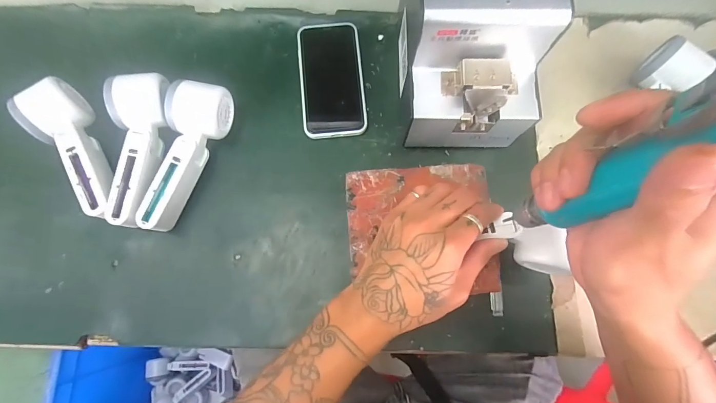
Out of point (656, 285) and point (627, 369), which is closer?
point (656, 285)

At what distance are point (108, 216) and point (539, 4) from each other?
17.33 inches

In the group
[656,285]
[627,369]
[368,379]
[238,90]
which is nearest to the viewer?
[656,285]

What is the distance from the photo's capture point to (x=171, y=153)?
1.207 ft

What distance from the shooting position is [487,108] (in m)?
0.342

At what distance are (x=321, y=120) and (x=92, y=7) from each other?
0.329 meters

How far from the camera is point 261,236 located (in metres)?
0.393

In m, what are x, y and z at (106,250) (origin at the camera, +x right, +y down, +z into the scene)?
(-0.273, 0.053, 0.388)

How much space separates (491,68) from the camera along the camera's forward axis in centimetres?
32.3

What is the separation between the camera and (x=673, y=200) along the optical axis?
0.469 feet

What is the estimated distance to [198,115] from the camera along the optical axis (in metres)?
0.377

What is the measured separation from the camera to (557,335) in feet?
1.207

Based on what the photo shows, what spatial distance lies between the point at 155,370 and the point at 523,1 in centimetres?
112.6

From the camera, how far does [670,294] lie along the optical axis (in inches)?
7.45

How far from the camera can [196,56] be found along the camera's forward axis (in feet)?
1.479

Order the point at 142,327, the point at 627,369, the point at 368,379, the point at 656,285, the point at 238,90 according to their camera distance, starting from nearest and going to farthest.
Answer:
1. the point at 656,285
2. the point at 627,369
3. the point at 142,327
4. the point at 238,90
5. the point at 368,379

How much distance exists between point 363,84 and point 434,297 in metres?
0.271

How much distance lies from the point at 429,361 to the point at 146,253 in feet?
1.385

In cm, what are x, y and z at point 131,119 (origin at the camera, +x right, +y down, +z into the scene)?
(-24.2, -8.7, 38.0)

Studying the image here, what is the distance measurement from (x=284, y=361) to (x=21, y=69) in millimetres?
499

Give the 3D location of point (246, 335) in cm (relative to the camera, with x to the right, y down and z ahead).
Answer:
(-11.5, 13.8, 36.7)

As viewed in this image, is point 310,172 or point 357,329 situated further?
point 310,172
